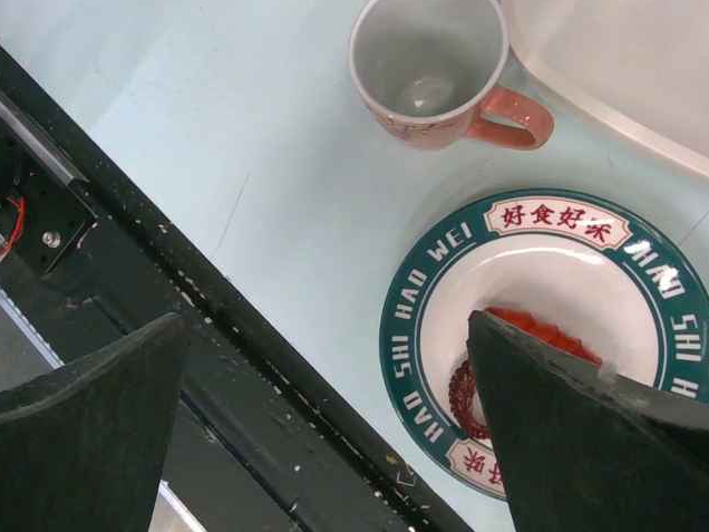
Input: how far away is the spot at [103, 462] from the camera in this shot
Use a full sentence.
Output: The distance between the lens and the spot at [103, 462] is 9.1 cm.
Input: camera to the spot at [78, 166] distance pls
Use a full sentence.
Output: From the viewpoint of this photo, the spot at [78, 166] is 41.1 cm away.
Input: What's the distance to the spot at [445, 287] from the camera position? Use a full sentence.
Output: Seen from the camera, the spot at [445, 287] lies at a depth of 33.2 cm.
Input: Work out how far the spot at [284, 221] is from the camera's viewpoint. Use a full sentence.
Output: Measured from the camera, the spot at [284, 221] is 36.5 cm away.
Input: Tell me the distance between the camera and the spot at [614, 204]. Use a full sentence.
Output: Seen from the camera, the spot at [614, 204] lies at a depth of 30.5 cm.
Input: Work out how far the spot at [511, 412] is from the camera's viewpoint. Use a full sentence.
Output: The camera is separated from the spot at [511, 412] by 11.8 cm.
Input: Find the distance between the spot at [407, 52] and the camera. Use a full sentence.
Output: The estimated depth of the spot at [407, 52] from the camera is 30.4 cm.
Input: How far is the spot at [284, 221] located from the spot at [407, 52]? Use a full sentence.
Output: In the real scene, the spot at [284, 221] and the spot at [407, 52] are separated by 14.6 cm, point to point.
